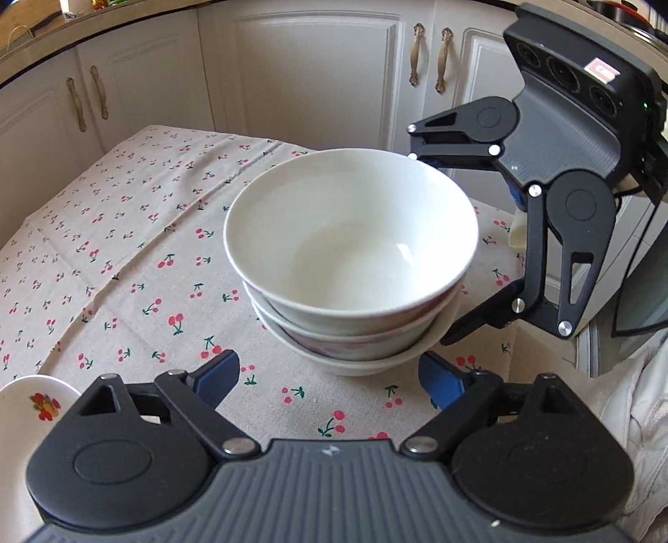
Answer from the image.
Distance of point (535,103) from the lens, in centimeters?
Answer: Roughly 13.8 cm from the viewpoint.
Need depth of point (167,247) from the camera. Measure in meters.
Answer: Looks like 0.245 m.
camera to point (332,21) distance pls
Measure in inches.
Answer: The depth is 19.5 in.
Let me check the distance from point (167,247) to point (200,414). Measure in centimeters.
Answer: Close to 21.6 cm.
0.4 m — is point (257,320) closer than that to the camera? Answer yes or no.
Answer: yes
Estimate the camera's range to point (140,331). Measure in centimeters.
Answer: About 19.3 cm from the camera.
